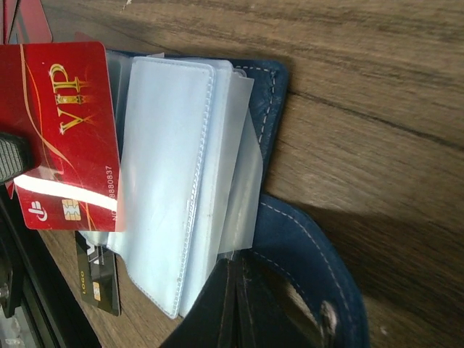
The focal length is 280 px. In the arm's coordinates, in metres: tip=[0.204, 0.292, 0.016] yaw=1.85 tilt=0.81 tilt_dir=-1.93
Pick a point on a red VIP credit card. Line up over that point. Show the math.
Red VIP credit card: pixel (55, 97)
Spot straight below the gripper: (244, 272)
Offset right in the picture ≈ -0.076 m
Offset up in the picture ≈ 0.068 m
Picture right, in the arm's axes = (cos(yaw), sin(yaw)) = (cos(1.85), sin(1.85)) = (-0.276, 0.961)
Picture up, in the arm's axes = (-sin(yaw), cos(yaw)) = (-0.961, -0.276)
Move = offset right × picture right + offset up × picture up = -0.076 × (-0.276, 0.961) + 0.068 × (-0.961, -0.276) = (-0.044, -0.092) m
New position = tip + move = (0.204, 0.292) + (-0.044, -0.092) = (0.160, 0.200) m
Length of the move = √((-0.044)² + (-0.092)²) = 0.102 m
Already lined up (within 0.02 m)? 0.102 ≥ 0.02, so no
